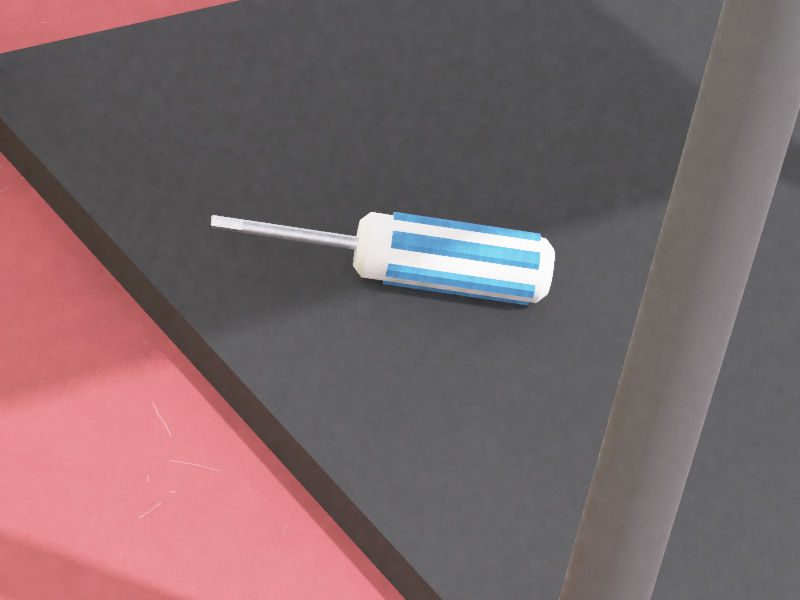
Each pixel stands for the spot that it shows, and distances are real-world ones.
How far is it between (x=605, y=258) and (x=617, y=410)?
0.816 feet

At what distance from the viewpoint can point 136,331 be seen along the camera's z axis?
834mm

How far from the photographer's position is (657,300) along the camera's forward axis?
0.616 metres

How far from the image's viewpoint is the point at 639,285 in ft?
2.873

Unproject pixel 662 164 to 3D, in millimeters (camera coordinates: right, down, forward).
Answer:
(91, -47, 935)

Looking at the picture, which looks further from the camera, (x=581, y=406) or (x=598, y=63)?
(x=598, y=63)

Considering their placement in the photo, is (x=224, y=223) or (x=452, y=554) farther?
(x=224, y=223)

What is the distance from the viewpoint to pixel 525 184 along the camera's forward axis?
911 millimetres

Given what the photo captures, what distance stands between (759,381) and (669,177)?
0.109 m

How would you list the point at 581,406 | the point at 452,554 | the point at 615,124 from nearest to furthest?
the point at 452,554, the point at 581,406, the point at 615,124

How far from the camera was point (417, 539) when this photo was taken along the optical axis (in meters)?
0.761

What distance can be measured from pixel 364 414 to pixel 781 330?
0.152 meters

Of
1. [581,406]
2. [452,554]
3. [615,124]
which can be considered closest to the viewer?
[452,554]

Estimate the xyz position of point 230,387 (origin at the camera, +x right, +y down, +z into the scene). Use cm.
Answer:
(-5.1, 2.6, 81.0)

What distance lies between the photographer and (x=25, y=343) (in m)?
0.821

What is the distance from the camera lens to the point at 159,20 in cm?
95.5

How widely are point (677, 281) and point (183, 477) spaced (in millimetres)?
223

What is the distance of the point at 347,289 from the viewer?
2.782 ft

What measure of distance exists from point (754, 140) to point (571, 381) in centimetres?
25.5

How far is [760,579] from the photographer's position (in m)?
0.771

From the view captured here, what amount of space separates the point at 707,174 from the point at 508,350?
9.90 inches

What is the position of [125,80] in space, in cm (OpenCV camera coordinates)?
(-9.4, -7.5, 92.1)

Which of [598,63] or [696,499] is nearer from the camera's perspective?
[696,499]
